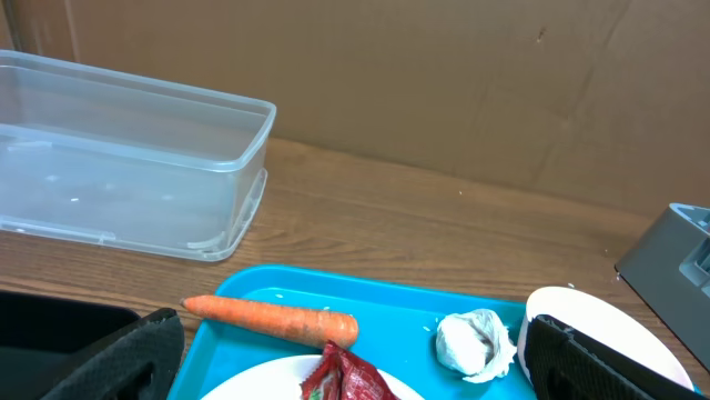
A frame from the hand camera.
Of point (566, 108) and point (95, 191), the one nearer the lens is point (95, 191).
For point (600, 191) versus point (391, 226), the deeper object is point (600, 191).
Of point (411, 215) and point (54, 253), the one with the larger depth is point (411, 215).
